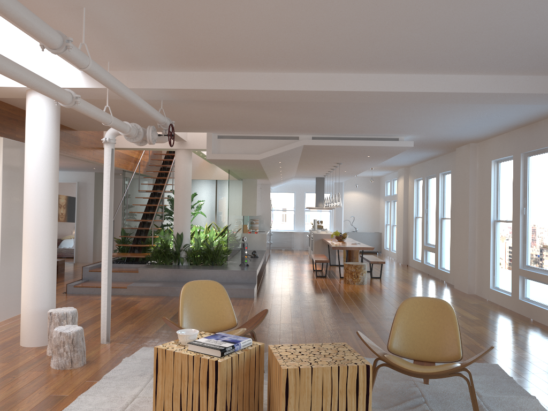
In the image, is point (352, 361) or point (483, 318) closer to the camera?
point (352, 361)

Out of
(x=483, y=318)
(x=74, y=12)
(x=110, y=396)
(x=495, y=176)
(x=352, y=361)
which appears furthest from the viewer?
(x=495, y=176)

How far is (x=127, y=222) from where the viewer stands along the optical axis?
10838 millimetres

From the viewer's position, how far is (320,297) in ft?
25.8

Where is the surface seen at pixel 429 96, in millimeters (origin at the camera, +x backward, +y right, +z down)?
(-4856, 1591, -1114)

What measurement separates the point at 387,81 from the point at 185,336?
3.11m

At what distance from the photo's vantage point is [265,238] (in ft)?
41.6

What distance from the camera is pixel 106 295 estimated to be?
4972mm

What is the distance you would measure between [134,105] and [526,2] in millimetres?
3206

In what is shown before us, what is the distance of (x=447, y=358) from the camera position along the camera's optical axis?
360cm

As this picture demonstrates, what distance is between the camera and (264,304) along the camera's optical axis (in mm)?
7245

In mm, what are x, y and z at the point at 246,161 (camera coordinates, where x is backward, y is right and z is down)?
(-8116, -462, -755)

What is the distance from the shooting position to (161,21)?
3.48 m

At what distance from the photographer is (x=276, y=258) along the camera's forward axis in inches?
565

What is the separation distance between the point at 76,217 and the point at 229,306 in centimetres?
902

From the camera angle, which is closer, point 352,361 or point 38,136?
point 352,361

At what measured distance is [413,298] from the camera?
393 centimetres

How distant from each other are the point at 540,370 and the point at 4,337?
545 centimetres

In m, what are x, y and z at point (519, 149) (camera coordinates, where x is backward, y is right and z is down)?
(-6.97, 3.60, -0.82)

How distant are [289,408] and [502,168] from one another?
6.45 meters

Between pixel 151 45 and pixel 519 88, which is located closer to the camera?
pixel 151 45

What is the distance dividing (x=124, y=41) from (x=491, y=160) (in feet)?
20.8

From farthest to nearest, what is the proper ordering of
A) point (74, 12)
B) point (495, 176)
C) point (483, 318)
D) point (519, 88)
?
point (495, 176), point (483, 318), point (519, 88), point (74, 12)
